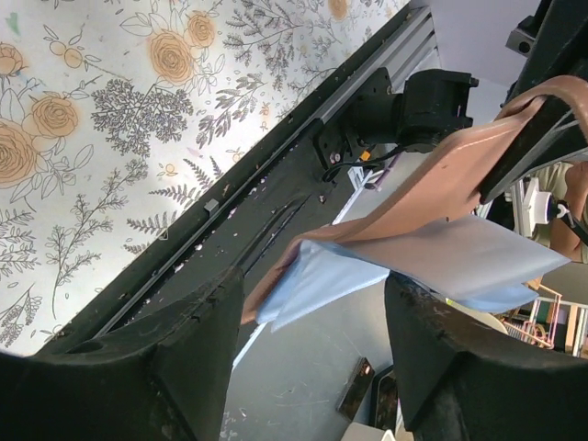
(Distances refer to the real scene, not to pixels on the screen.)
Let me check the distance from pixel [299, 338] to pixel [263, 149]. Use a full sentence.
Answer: The distance of pixel [299, 338] from pixel [263, 149] is about 232 mm.
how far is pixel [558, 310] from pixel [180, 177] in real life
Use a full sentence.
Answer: The direct distance between pixel [180, 177] and pixel [558, 310] works out to 4294 mm.
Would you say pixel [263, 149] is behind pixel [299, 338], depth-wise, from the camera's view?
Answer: no
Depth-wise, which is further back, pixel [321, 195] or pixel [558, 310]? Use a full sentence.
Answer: Ranking pixel [321, 195] and pixel [558, 310] by depth, the farther comes out as pixel [558, 310].
